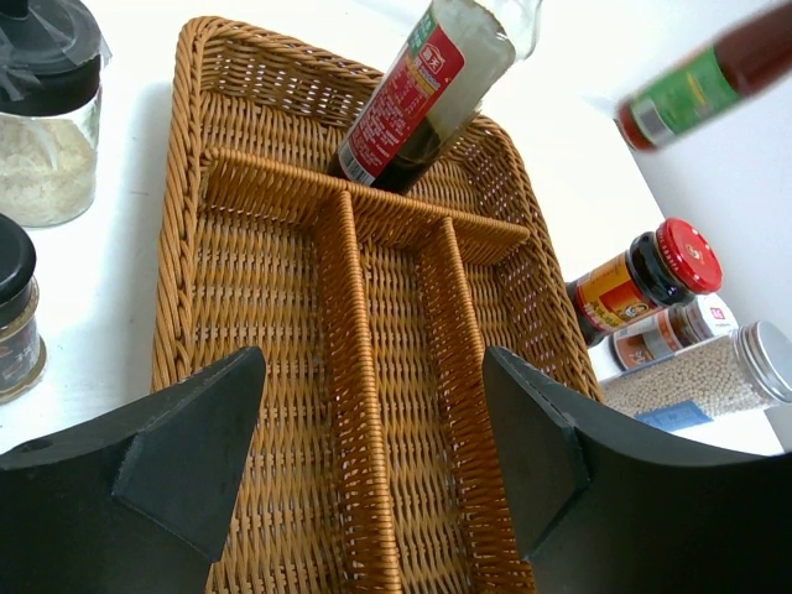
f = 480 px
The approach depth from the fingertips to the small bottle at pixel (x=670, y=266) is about 0.167 m.
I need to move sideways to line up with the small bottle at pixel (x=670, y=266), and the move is 0.217 m to the right.
